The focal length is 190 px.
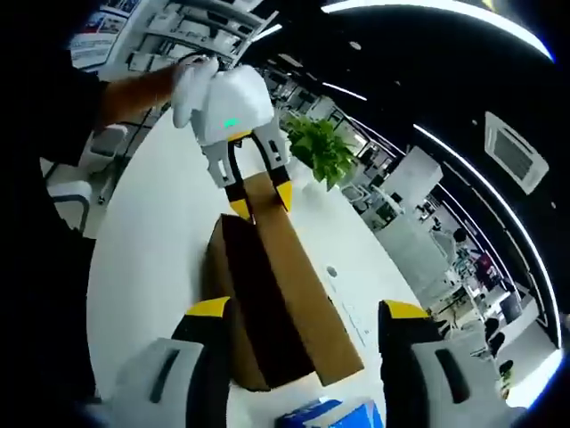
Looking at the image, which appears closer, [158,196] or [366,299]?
[158,196]

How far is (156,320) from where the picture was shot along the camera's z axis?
7.49 inches

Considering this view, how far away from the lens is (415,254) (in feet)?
3.068

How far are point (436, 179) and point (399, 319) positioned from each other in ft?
18.848

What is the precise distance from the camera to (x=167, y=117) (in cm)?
64.4

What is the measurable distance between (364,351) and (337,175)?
26.21 inches

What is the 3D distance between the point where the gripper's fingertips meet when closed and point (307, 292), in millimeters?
53

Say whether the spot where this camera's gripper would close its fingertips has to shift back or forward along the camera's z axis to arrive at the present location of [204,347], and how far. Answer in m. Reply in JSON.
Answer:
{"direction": "back", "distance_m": 0.070}

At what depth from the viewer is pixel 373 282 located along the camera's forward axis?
2.128 feet

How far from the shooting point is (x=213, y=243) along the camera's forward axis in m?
0.332

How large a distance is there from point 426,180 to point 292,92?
4.660 metres

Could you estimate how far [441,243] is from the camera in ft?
6.748

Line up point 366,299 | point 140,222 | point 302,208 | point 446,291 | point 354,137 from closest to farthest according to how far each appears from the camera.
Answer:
1. point 140,222
2. point 366,299
3. point 302,208
4. point 446,291
5. point 354,137

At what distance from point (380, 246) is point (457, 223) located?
16.685 feet

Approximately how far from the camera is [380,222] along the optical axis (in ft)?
12.067

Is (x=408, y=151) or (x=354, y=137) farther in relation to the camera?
(x=354, y=137)

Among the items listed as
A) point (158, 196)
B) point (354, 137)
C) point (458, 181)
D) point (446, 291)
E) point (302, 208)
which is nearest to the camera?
point (158, 196)

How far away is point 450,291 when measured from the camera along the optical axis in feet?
6.600

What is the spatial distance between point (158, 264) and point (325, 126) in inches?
27.73

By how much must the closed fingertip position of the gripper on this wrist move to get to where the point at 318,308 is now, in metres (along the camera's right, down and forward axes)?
(0.007, 0.032, 0.037)

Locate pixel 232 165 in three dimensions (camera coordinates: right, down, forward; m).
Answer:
(-0.079, -0.063, 0.211)

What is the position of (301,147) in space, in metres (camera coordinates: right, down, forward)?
(0.010, -0.276, 0.710)

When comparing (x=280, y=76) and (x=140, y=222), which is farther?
(x=280, y=76)

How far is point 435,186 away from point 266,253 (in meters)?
5.790

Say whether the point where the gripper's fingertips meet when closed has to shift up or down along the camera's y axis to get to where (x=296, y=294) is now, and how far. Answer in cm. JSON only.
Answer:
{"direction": "down", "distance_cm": 2.2}

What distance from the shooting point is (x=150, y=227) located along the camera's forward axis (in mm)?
291

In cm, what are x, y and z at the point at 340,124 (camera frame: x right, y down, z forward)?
(125.1, -279.5, 507.2)
